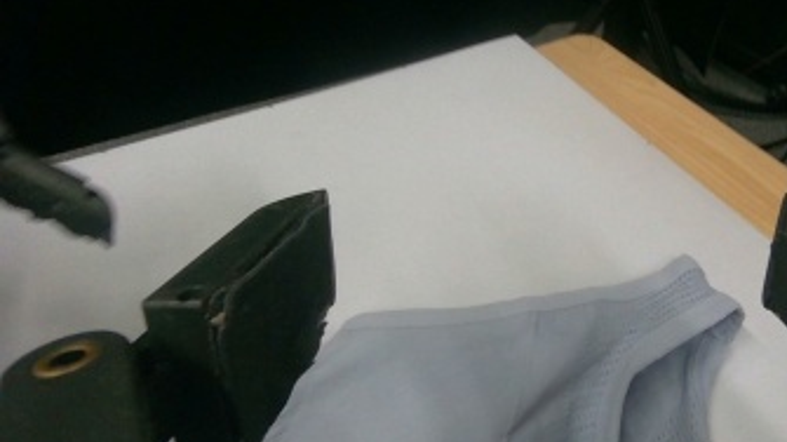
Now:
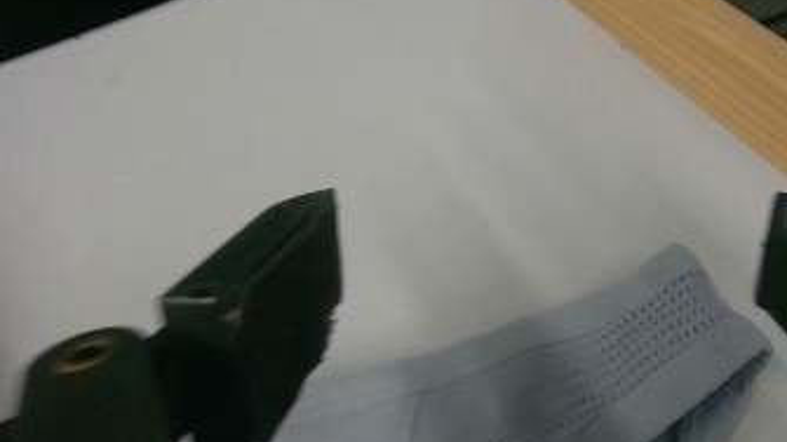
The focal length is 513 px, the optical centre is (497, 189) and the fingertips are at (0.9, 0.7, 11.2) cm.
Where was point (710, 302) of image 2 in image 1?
[703, 286]
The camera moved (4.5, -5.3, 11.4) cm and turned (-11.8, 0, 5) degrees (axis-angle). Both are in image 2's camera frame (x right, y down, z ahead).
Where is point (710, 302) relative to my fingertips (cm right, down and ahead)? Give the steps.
Same point in image 1: (703, 286)
Lens distortion: small
With the camera's turn undone = (703, 286) rotated by (11.8, 0, -5) degrees = (703, 161)
Parallax in y = 161 − 302 = -141 px
Pixels from centre = 161 − 189 = -28 px
Depth = (focal length × move down − pixels from centre × move ahead) / parallax = (513 × (-5.3) − (-28) × 11.4) / (-141) = (-2718.9 − (-319.2)) / (-141) = -2399.7 / (-141) = 17.0 cm
Right of the camera = (x − centre x) × depth / focal length = (710 − 497) × 17.0 / 513 = 7.1 cm
Down from the camera = (y − centre y) × depth / focal length = (302 − 189) × 17.0 / 513 = 3.7 cm
From the fingertips = (right, down, depth) − fingertips = (7.1, 3.7, 17.0) − (0.9, 0.7, 11.2) = (6.2, 3.0, 5.8) cm
Between the fingers? no
